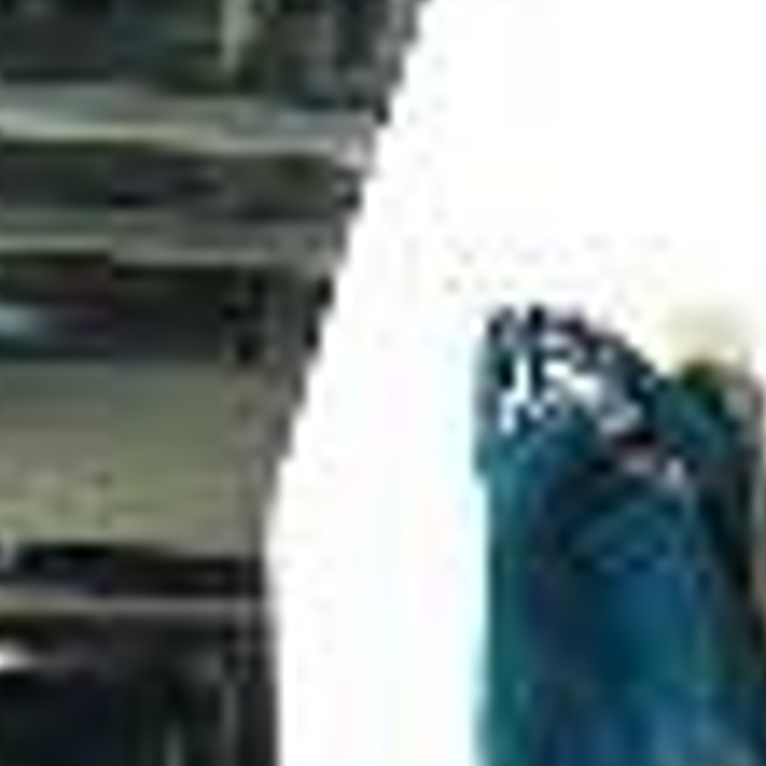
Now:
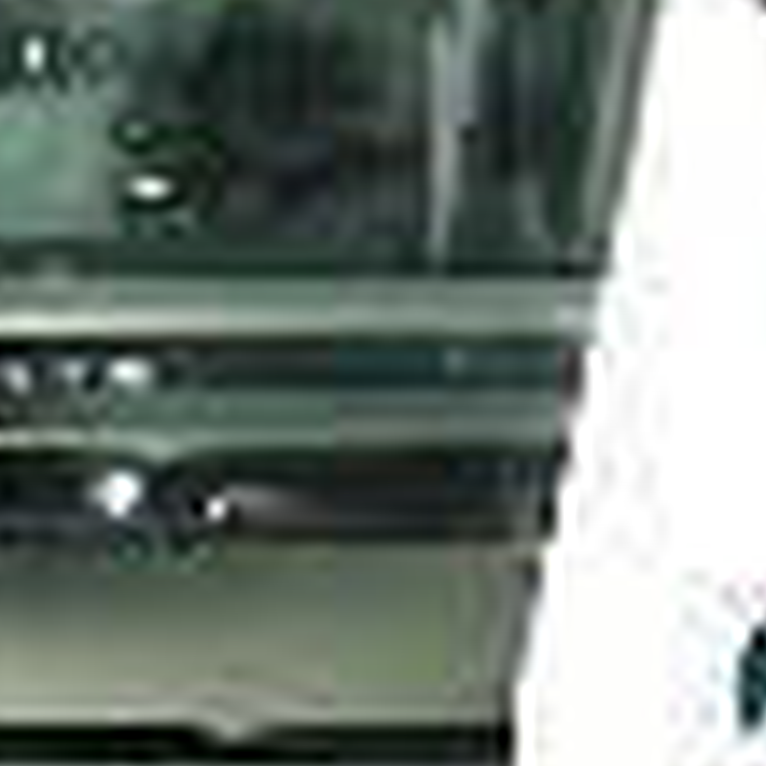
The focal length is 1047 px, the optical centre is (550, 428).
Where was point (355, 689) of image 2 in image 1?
[112, 510]
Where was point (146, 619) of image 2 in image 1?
out of view
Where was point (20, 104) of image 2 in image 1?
out of view
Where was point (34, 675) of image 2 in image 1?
out of view
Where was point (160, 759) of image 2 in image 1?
out of view
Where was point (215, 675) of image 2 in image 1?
out of view
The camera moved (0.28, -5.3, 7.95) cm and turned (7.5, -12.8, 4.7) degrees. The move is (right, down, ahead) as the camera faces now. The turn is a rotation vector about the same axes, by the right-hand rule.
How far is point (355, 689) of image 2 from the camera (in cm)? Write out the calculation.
Match in image 1: (112, 510)
Lens distortion: too large to triangulate
Depth ~ 283.7 cm
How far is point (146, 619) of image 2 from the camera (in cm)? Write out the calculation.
Match in image 1: out of view, so can't triangulate
Depth ~ 273.3 cm
